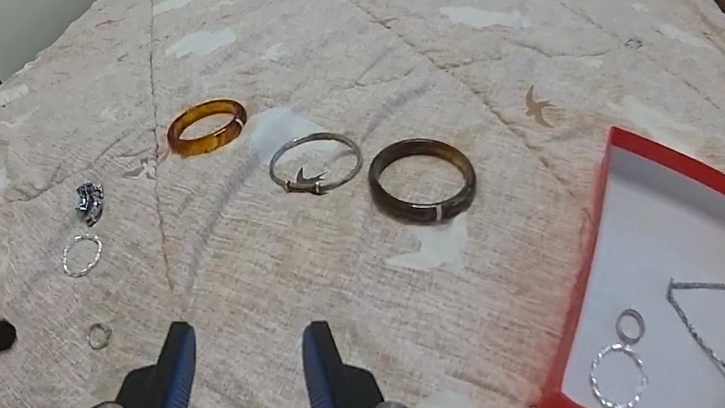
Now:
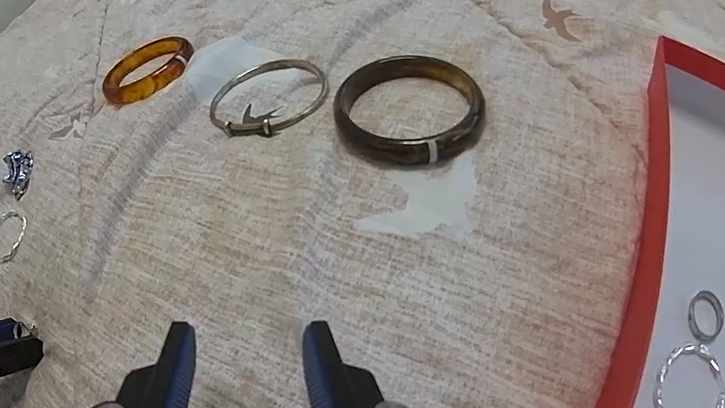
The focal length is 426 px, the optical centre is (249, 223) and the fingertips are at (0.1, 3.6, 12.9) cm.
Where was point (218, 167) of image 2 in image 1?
[284, 215]
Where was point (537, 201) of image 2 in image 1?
[508, 248]
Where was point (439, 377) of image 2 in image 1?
[443, 358]
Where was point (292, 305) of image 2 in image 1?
[346, 313]
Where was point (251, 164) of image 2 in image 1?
[309, 215]
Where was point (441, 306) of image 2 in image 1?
[444, 314]
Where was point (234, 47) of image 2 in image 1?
[286, 117]
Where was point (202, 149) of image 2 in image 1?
[268, 200]
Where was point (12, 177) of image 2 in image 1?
[84, 206]
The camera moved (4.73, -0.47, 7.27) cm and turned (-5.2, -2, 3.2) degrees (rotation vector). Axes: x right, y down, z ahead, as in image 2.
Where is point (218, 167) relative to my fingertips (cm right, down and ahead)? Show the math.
Match in image 1: (284, 215)
Lens distortion: small
Without the rotation = (284, 215) rotated by (5.2, 2, -3.2) degrees = (298, 174)
Shift in x = 298 - 218 = 80 px
Pixels from centre = 298 - 249 = 49 px
Depth = (focal length · move right - pixels from centre · move ahead) / shift = (426 · 4.73 - 49 · 7.27) / 80 = (2014.98 - 356.23) / 80 = 1658.75 / 80 = 20.7 cm
Right of the camera = (x - centre x) · depth / focal length = (218 - 249) · 20.7 / 426 = -1.5 cm
Down from the camera = (y - centre y) · depth / focal length = (167 - 223) · 20.7 / 426 = -2.7 cm
Offset = (right, down, depth) - fingertips = (-1.5, -2.7, 20.7) - (0.1, 3.6, 12.9) = (-1.6, -6.3, 7.8) cm
Between the fingers? no
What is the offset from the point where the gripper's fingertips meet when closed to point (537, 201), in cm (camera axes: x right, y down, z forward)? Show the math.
Match in image 1: (508, 248)
Lens distortion: too large to triangulate
Depth by eye ≈ 14.2 cm
Right of the camera ≈ 11.5 cm
Down from the camera ≈ -0.9 cm
Offset = (right, down, depth) - fingertips = (11.5, -0.9, 14.2) - (0.1, 3.6, 12.9) = (11.4, -4.5, 1.3) cm
Between the fingers? no
